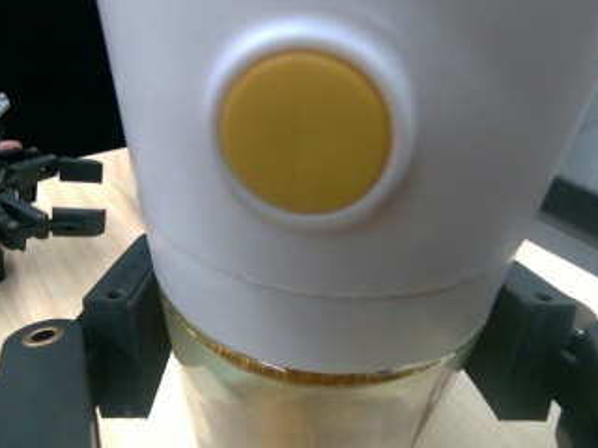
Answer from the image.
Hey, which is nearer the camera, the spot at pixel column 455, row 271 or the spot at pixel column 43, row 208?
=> the spot at pixel column 455, row 271
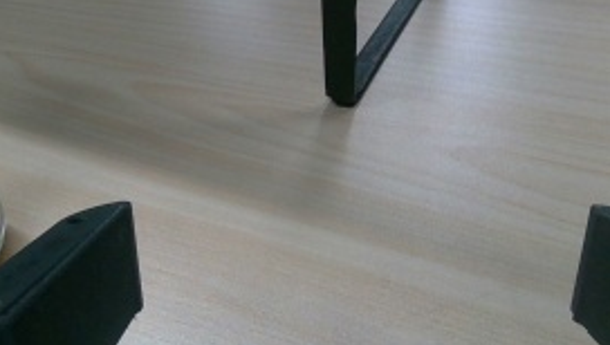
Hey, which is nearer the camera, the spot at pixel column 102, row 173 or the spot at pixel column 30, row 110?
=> the spot at pixel column 102, row 173
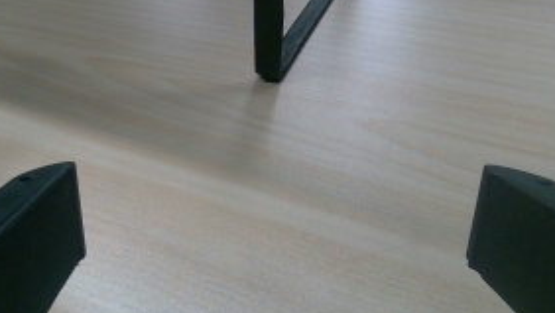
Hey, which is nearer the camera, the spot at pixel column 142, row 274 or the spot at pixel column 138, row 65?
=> the spot at pixel column 142, row 274
